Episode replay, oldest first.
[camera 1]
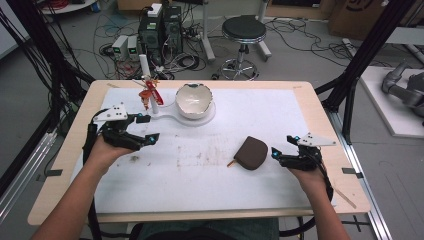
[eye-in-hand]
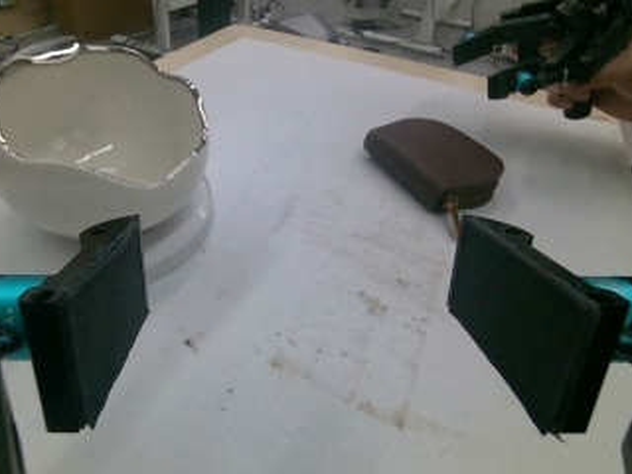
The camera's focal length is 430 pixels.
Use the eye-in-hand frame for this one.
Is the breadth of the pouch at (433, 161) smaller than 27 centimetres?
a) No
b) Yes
b

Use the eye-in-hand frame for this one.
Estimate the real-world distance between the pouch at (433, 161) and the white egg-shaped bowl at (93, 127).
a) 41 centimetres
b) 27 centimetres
b

